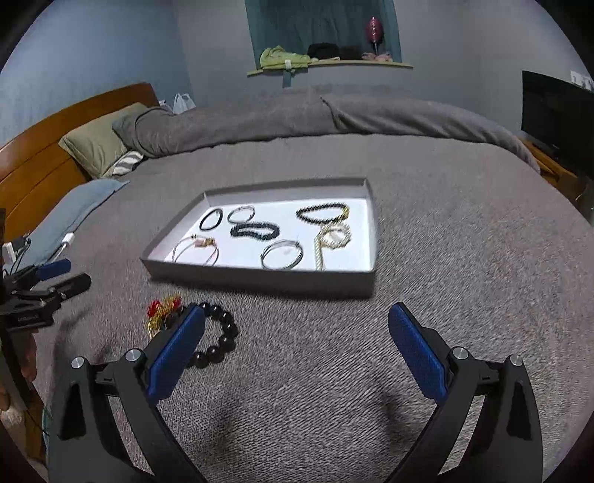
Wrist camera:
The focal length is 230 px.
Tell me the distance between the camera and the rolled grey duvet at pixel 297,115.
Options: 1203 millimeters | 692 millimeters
692 millimeters
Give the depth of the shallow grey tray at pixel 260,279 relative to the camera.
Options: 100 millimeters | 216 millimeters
216 millimeters
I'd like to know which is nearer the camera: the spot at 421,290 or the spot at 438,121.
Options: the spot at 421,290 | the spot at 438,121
the spot at 421,290
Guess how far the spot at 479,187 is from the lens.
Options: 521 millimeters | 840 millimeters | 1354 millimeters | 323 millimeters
323 millimeters
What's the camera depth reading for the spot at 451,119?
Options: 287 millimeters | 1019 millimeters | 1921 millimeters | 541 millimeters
541 millimeters
